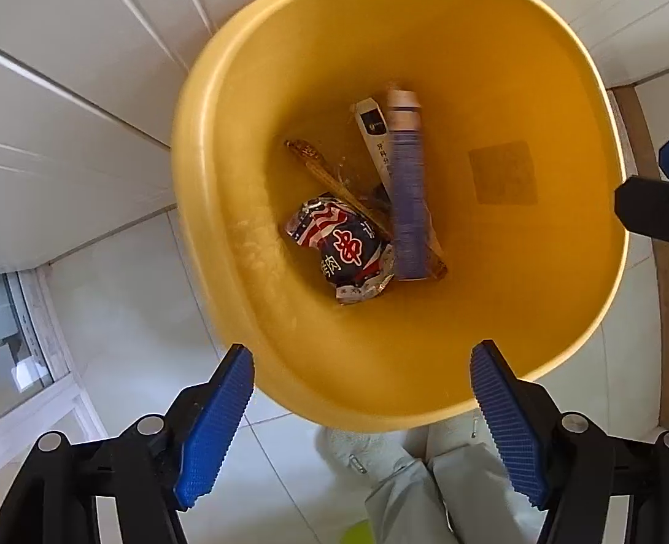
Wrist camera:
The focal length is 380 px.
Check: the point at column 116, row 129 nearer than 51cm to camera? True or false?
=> True
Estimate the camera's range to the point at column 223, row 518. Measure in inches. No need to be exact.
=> 28in
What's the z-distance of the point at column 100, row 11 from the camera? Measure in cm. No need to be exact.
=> 10cm
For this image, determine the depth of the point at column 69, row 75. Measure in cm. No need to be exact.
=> 13cm
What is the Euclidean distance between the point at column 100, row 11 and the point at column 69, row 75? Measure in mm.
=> 48mm
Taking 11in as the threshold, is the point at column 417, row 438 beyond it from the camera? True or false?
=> True
